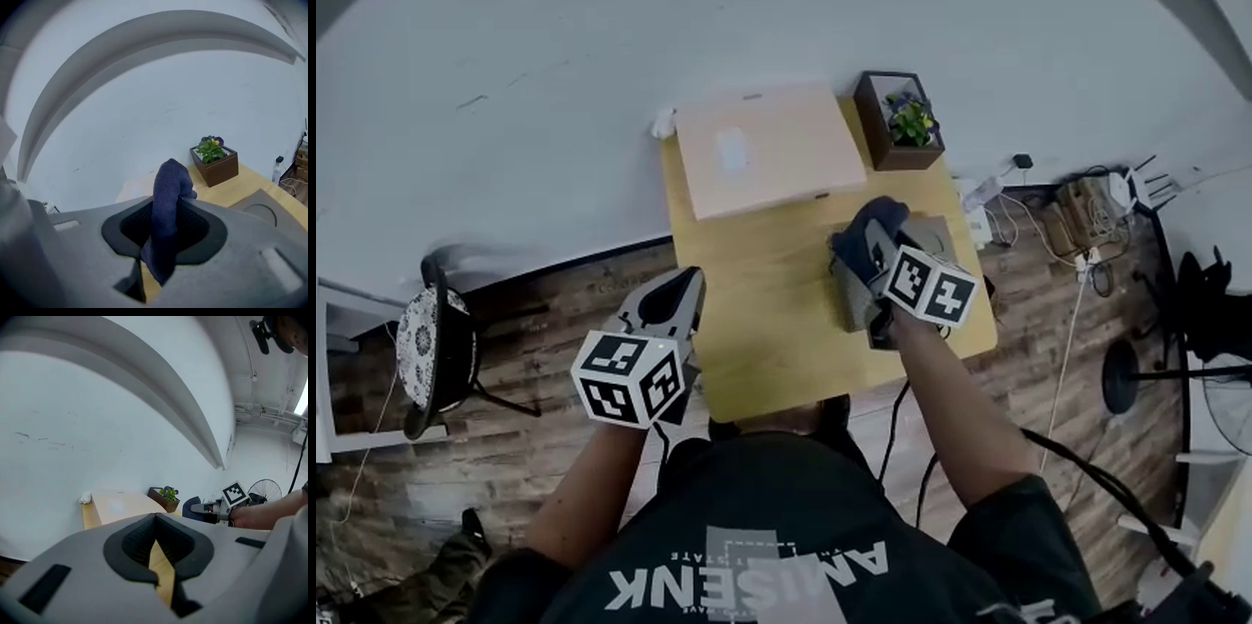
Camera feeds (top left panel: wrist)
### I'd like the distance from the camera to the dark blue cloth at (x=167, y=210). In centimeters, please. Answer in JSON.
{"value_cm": 8}

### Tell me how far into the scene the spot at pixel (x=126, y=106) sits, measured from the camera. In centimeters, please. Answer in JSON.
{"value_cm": 41}

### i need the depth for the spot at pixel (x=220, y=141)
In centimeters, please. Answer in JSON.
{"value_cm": 24}

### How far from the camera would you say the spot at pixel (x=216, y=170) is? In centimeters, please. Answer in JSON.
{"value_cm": 25}

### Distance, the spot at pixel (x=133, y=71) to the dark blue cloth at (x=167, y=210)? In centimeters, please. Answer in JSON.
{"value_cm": 54}

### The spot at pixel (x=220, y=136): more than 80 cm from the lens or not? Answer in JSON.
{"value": false}

